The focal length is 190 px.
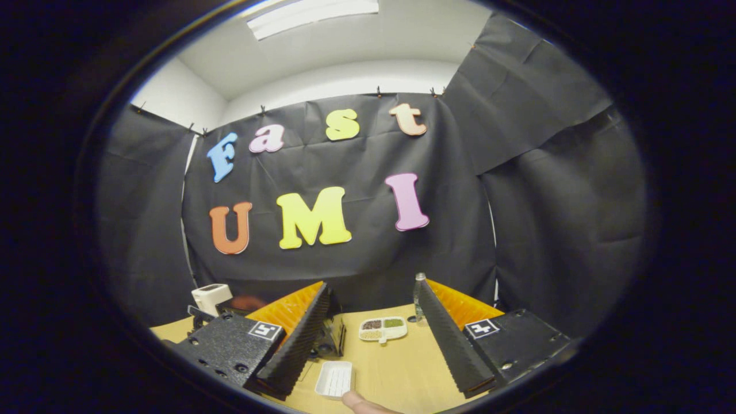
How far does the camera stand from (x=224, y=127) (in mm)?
840

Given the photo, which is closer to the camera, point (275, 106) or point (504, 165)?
point (504, 165)

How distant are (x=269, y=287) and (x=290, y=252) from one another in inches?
9.42

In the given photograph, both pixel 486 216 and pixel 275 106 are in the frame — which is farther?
pixel 275 106

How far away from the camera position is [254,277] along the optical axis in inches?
29.46

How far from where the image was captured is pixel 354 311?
0.738 meters

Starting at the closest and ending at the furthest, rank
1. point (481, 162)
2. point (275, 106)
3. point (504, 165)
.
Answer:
point (504, 165)
point (481, 162)
point (275, 106)

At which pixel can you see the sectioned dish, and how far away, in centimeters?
[383, 329], 50.3 centimeters

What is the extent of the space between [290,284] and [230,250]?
0.397 meters

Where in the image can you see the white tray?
(334, 379)

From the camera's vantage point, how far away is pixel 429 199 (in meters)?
0.859

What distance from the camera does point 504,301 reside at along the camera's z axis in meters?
0.647

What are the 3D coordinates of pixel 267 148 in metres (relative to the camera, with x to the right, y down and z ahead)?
(-0.599, -0.410, 0.903)

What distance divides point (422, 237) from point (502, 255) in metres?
0.427

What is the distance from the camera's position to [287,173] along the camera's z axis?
0.890 m

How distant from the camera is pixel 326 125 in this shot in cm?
94.1

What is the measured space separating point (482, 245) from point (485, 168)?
433mm

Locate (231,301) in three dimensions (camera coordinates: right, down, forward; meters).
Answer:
(-0.775, 0.576, 0.693)

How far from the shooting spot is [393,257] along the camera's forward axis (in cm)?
80.5
